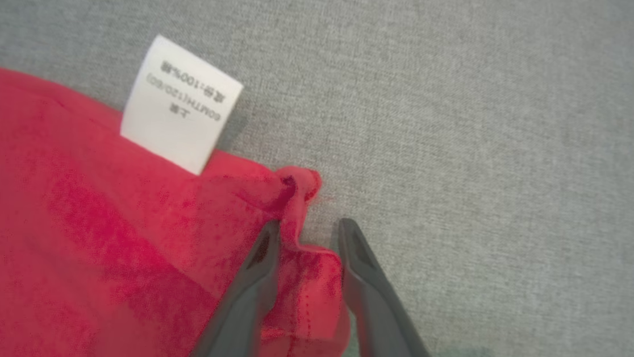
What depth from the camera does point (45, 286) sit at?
7.9 centimetres

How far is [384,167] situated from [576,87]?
0.357 feet

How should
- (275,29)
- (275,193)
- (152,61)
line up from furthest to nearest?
1. (275,29)
2. (275,193)
3. (152,61)

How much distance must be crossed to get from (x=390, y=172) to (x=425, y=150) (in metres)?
0.018

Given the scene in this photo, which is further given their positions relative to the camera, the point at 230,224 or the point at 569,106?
the point at 569,106

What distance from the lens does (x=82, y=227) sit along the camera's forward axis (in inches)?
3.26

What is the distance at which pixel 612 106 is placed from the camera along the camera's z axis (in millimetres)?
139

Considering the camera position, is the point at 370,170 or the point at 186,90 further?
the point at 370,170

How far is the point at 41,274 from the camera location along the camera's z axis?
0.079 meters

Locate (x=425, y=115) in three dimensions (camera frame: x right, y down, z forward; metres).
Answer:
(0.044, -0.025, 0.117)

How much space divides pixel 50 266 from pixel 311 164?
0.297 feet

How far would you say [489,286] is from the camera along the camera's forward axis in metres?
0.107

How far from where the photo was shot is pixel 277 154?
10.2 cm

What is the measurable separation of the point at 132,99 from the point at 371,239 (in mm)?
89

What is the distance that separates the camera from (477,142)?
11.9cm

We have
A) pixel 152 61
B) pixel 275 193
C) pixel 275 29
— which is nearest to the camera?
pixel 152 61

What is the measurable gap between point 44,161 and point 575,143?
0.209 m

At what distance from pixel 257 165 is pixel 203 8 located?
0.223 feet

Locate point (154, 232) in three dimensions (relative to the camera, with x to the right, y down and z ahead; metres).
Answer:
(-0.052, 0.017, 0.086)

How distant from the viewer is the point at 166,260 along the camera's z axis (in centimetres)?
8.6

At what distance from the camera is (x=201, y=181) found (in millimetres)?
90

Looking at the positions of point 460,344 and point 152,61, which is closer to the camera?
point 152,61

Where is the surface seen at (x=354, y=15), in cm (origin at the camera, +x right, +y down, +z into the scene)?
(1.6, -6.8, 12.3)
